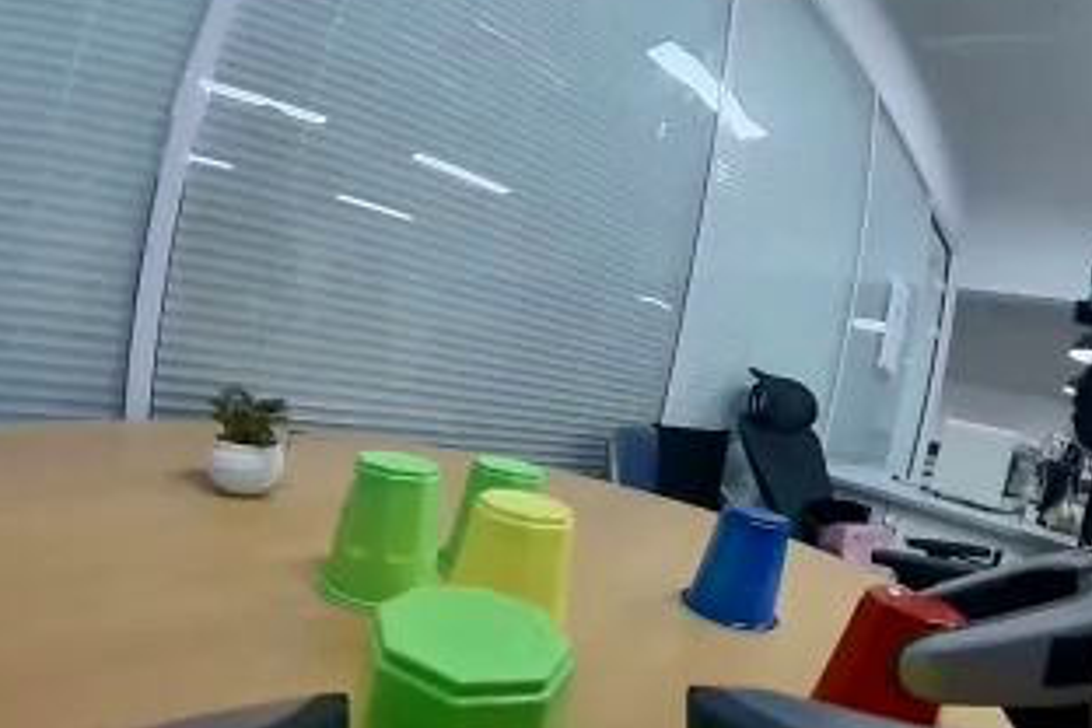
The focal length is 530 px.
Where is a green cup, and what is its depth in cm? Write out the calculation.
Position in the image: (383, 540)
Edge pixels: (342, 518), (432, 547)
Span in pixels = sqrt((432 - 342)^2 + (547 - 518)^2) = 95 px
Actual span ≈ 5.1 cm
Depth = focal length * actual span / span in pixels = 530 * 5.1 / 95 = 28.5 cm
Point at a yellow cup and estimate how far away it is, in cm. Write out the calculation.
Position in the image: (516, 554)
Edge pixels: (470, 528), (568, 565)
Span in pixels = sqrt((568 - 470)^2 + (565 - 528)^2) = 105 px
Actual span ≈ 4.9 cm
Depth = focal length * actual span / span in pixels = 530 * 4.9 / 105 = 24.7 cm
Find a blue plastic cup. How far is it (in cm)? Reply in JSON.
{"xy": [740, 572], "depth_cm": 34.2}
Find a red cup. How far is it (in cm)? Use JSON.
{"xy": [887, 621], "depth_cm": 18.4}
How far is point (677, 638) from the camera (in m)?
0.306
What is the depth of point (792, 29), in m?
1.375
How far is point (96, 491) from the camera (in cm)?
32.3
